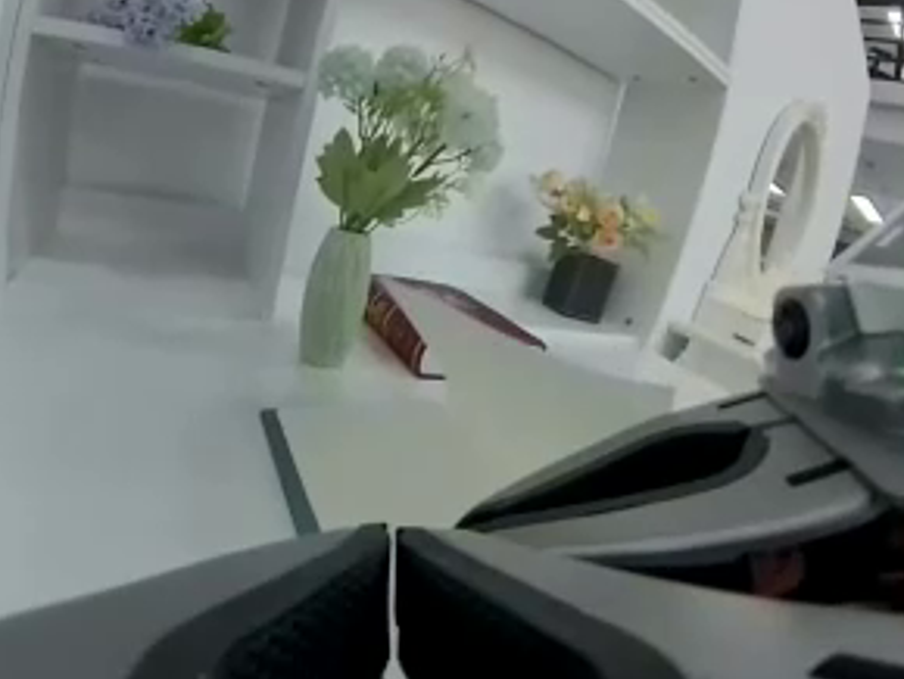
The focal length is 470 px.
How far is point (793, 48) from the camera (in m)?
1.160
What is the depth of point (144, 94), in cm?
56.9
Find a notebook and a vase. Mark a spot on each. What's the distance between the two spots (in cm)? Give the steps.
Notebook: pixel (422, 431), depth ~ 36.5 cm
Vase: pixel (335, 291), depth ~ 39.8 cm
Gap in the image plane ~ 13.3 cm
Depth gap = 39.8 - 36.5 = 3.3 cm
Straight-line distance = sqrt(gap in the image plane**2 + depth gap**2) = sqrt(13.3**2 + 3.3**2) = 13.7 cm
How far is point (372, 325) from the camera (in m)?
0.560
